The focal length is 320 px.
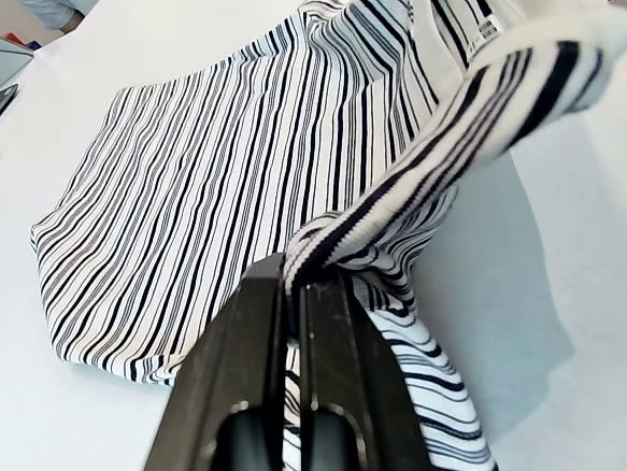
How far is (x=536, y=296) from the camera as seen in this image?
0.504ft

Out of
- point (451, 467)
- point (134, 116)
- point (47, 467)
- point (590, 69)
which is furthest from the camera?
point (134, 116)

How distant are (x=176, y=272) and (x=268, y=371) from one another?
183mm

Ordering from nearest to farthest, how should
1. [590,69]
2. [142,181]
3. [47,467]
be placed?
[590,69] < [47,467] < [142,181]

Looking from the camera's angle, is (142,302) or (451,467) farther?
(142,302)

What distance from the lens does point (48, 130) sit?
0.451 metres

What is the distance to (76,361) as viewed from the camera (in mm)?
204

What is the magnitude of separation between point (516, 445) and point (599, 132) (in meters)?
0.169

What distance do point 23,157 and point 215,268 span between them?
432mm

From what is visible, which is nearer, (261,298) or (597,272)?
(261,298)

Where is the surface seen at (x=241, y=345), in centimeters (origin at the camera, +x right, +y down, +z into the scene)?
(-1.3, 2.0, 5.9)

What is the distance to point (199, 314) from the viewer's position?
0.182 meters

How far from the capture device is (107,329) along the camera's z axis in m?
0.210

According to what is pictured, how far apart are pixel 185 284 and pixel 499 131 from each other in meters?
0.194

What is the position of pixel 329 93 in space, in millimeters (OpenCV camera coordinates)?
(13, -113, 264)

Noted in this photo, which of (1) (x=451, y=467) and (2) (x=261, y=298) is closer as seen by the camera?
(2) (x=261, y=298)

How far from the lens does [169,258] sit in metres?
0.227

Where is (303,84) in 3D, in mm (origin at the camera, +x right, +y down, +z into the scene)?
(-8, -127, 279)

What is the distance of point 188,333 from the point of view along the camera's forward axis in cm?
18.0

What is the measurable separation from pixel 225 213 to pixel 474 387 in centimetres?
18.0

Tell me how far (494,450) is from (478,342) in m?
0.042

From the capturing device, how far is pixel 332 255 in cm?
7.5

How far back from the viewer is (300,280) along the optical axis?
74 millimetres
